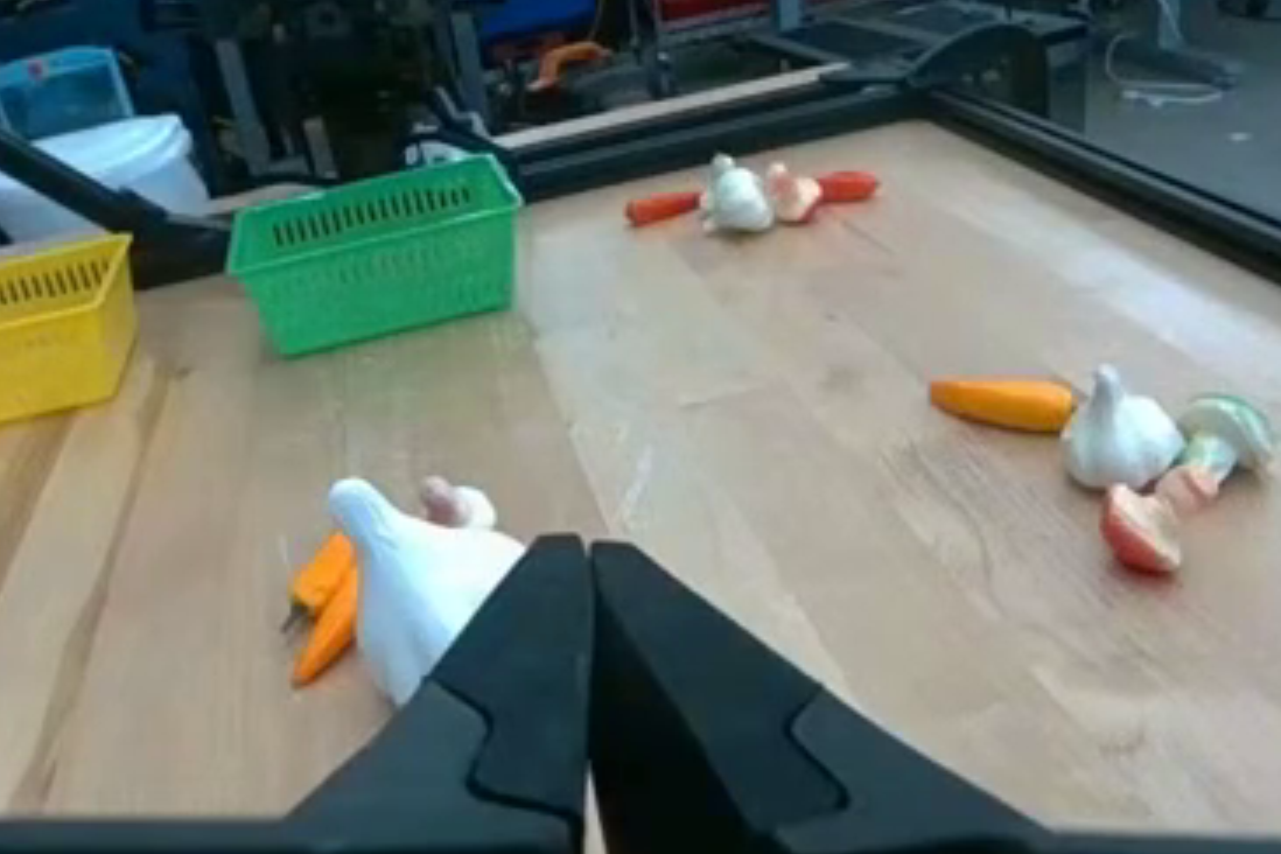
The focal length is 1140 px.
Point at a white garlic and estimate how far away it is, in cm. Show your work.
Pixel: (1125, 439)
Edges: (1081, 481), (1148, 399)
Span in the image = sqrt((1148 - 1081)^2 + (481 - 399)^2) = 106 px
True span: about 3.3 cm
Depth = focal length * true span / span in the image = 1140 * 3.3 / 106 = 35.5 cm
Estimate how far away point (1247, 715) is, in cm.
28.0
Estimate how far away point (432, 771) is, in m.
0.063
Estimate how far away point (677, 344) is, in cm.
52.2
